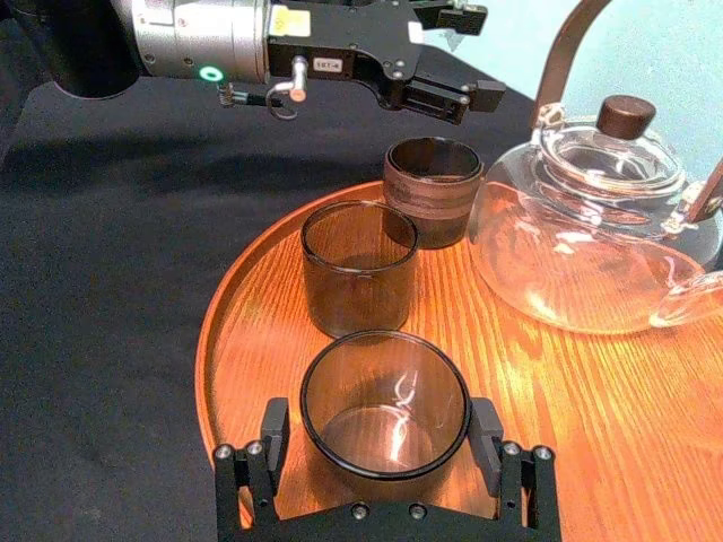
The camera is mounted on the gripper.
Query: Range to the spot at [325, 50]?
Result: The camera is 11 in from the spot at [325, 50].
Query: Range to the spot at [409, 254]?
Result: The camera is 9 in from the spot at [409, 254].
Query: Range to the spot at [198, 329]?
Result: The camera is 11 in from the spot at [198, 329].
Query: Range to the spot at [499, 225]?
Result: The camera is 11 in from the spot at [499, 225].
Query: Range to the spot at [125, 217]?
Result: The camera is 14 in from the spot at [125, 217].
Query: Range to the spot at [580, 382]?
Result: The camera is 10 in from the spot at [580, 382].
